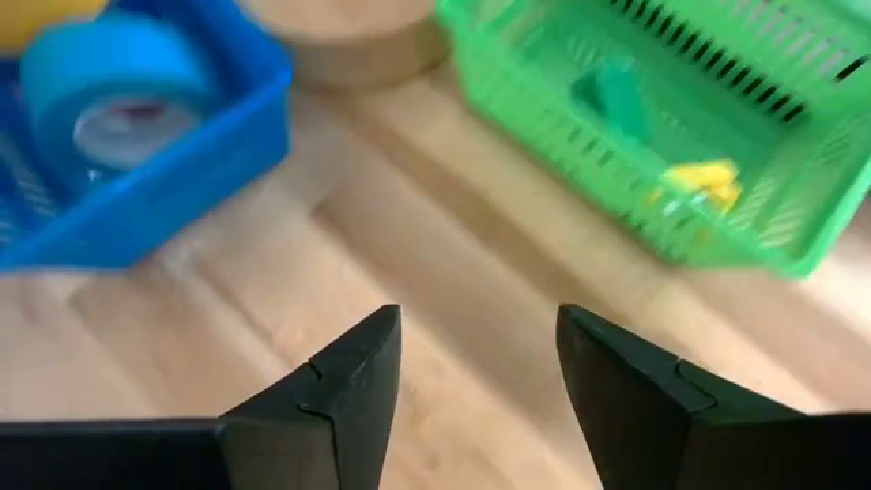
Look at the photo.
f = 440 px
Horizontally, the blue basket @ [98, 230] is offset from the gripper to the left.
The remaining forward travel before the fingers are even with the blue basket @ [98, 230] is 3.9 cm.
